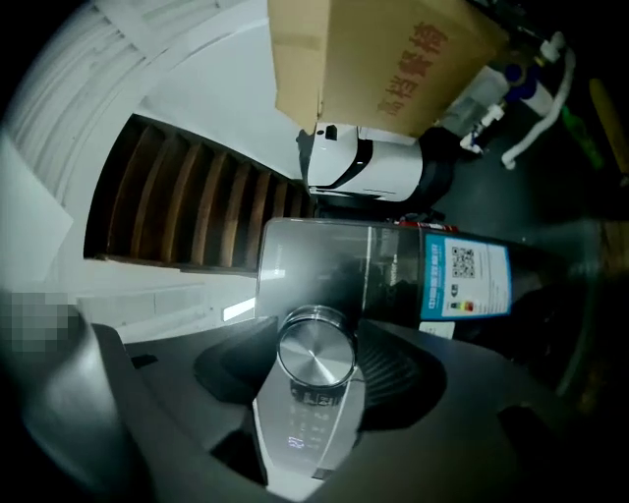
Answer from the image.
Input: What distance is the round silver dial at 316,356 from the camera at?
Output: Close to 91 millimeters.
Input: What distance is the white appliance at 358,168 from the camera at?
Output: Close to 865 millimeters.
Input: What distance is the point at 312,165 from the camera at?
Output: Close to 935 millimeters.
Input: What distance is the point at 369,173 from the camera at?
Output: Close to 871 millimeters.
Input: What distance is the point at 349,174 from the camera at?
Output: Close to 918 millimeters.
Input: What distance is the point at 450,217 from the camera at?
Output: Close to 775 millimeters.
